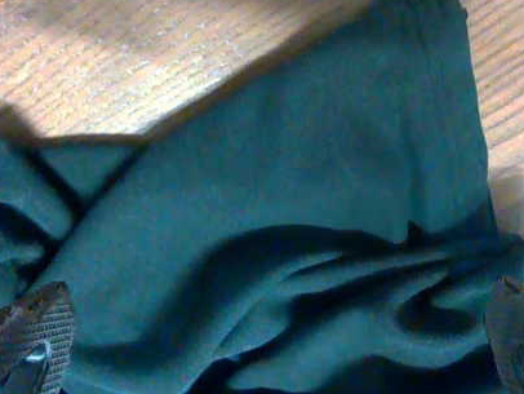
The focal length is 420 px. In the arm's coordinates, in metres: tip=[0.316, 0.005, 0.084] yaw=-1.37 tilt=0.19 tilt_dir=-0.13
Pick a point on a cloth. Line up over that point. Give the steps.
Cloth: at (278, 252)
Going straight down, the gripper lands at: (264, 192)
Offset right in the image ≈ 0.006 m
Offset up in the image ≈ -0.027 m
Image right, in the arm's axes = (cos(yaw), sin(yaw)) = (cos(-1.37), sin(-1.37)) = (0.199, -0.980)
Image up, in the arm's axes = (-sin(yaw), cos(yaw)) = (0.980, 0.199)
Move = offset right · image right + offset up · image up = 0.006 · (0.199, -0.980) + (-0.027) · (0.980, 0.199) = (-0.025, -0.011) m
Goal = tip + move = (0.316, 0.005) + (-0.025, -0.011) = (0.291, -0.006) m
Length of the move = √((-0.025)² + (-0.011)²) = 0.027 m
Lined up to begin with (within 0.02 m)? 0.027 ≥ 0.02, so no
